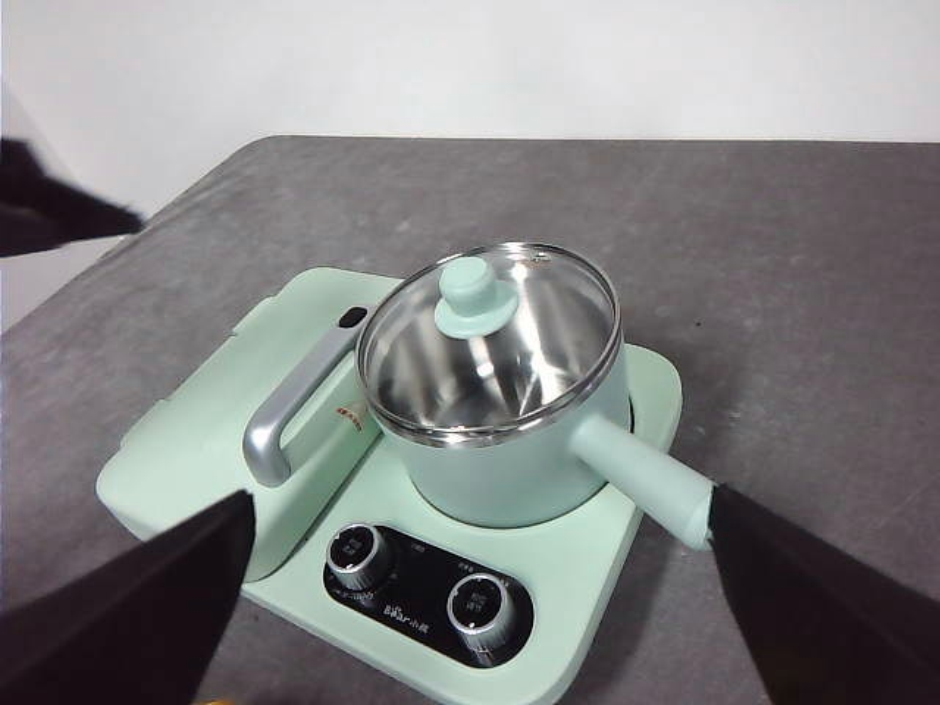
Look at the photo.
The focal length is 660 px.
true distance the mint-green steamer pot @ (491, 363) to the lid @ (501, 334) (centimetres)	1.8
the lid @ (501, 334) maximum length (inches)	6.1
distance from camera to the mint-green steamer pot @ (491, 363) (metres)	0.371
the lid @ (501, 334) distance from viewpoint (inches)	14.4
